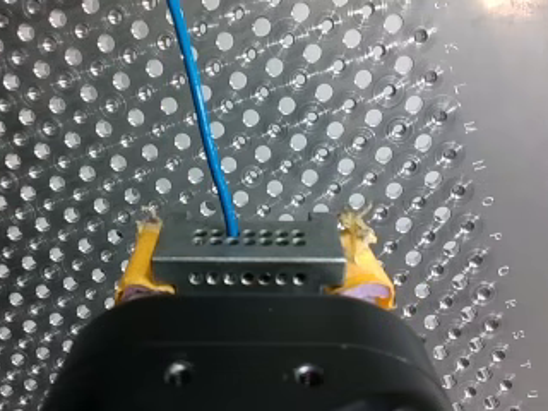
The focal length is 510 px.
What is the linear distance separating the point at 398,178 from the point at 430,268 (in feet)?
0.178

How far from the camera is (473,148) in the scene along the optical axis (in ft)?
0.877

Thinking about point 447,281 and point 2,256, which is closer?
point 447,281

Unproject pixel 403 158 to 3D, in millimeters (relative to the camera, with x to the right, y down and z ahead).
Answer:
(67, -24, 272)

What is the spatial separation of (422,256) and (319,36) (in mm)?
129

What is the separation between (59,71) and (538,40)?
0.794 ft

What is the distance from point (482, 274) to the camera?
0.287 metres

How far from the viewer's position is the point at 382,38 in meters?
0.256

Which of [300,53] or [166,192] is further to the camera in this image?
[166,192]

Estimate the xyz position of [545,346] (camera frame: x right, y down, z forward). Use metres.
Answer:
(0.152, 0.079, 0.296)

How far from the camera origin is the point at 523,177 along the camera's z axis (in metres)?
0.269

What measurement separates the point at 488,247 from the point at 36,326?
0.276 m

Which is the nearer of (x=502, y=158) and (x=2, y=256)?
(x=502, y=158)

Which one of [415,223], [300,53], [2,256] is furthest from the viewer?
[2,256]

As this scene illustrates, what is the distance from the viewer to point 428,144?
10.57 inches

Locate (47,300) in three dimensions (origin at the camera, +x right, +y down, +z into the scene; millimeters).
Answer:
(-143, 60, 317)

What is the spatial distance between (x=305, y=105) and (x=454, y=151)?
80mm

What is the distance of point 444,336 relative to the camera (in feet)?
0.981

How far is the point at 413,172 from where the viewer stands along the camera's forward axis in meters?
0.273

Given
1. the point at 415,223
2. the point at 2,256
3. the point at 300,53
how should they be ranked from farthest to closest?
the point at 2,256 > the point at 415,223 > the point at 300,53

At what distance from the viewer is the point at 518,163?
0.268 meters

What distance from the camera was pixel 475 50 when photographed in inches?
9.99

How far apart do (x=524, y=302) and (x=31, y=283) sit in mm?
290
